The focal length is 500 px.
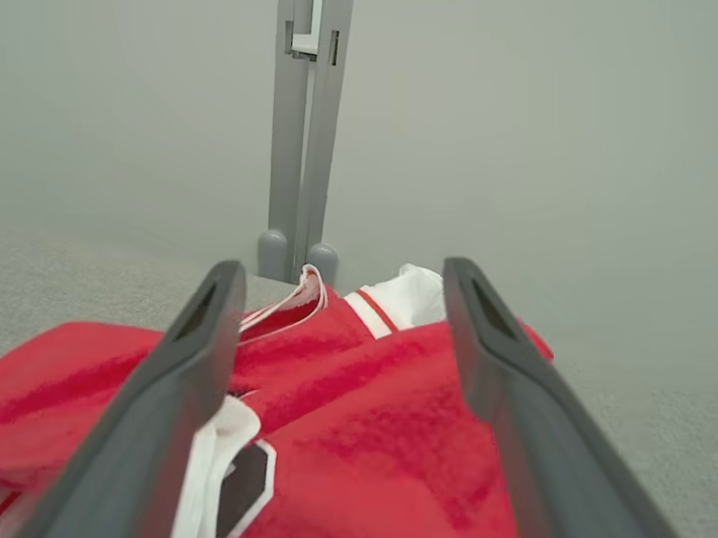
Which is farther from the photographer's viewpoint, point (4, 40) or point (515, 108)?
point (4, 40)

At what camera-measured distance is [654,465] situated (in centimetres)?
28.0

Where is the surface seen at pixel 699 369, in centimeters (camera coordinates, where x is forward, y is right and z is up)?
(65.0, 42.2, -12.4)

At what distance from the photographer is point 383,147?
22.54 inches

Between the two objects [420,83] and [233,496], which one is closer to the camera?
[233,496]

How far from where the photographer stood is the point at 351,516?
17.2 cm

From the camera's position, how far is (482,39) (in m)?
0.495

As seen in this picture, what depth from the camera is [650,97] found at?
0.498 m

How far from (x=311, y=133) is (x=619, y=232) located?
1.204 feet

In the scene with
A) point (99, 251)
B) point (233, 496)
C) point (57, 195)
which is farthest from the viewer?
point (57, 195)

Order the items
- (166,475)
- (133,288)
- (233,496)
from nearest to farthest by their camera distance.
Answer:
(166,475)
(233,496)
(133,288)

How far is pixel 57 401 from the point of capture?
201mm

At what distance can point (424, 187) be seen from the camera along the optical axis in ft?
1.935

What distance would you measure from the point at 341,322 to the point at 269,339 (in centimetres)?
3.8

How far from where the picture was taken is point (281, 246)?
2.202 ft

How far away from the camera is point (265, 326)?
262 millimetres

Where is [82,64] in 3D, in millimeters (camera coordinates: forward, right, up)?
(580, -342, 253)

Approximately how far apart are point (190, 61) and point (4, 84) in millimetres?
274

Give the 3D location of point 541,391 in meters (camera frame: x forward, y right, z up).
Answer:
(0.078, 0.027, -0.018)

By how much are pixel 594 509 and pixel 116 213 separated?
740 millimetres

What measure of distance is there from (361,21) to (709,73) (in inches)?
13.35

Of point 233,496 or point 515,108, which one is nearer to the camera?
point 233,496

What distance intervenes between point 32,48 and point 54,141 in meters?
0.122
